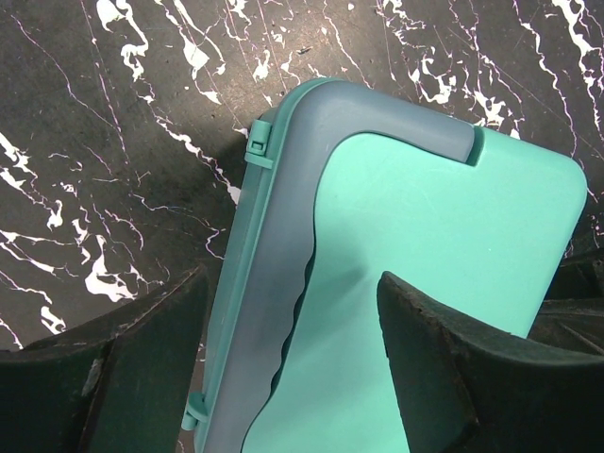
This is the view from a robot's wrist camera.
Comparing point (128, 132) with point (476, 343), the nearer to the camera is point (476, 343).
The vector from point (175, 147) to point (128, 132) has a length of 3.4 centimetres.
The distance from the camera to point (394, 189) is 15.3 centimetres.
